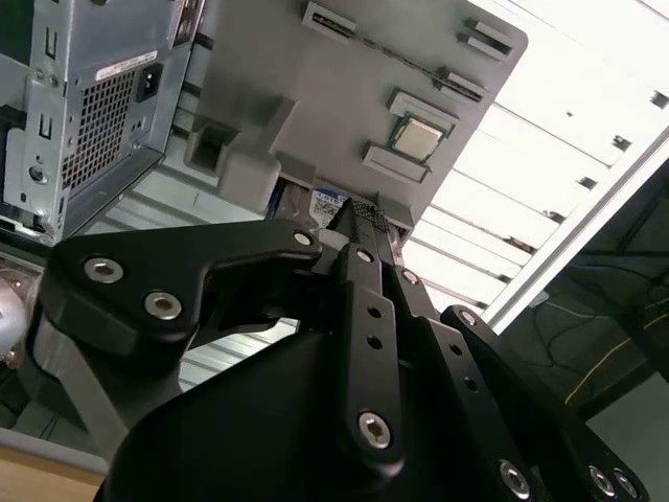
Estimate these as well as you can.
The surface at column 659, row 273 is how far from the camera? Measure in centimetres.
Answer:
about 132.6 cm
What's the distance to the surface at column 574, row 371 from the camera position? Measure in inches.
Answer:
about 64.1 in
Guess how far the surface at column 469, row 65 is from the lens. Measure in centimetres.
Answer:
about 31.3 cm
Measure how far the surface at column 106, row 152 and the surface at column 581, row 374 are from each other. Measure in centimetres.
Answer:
about 186.6 cm
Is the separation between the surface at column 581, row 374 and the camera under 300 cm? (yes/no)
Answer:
yes
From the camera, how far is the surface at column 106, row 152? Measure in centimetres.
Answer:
about 28.0 cm
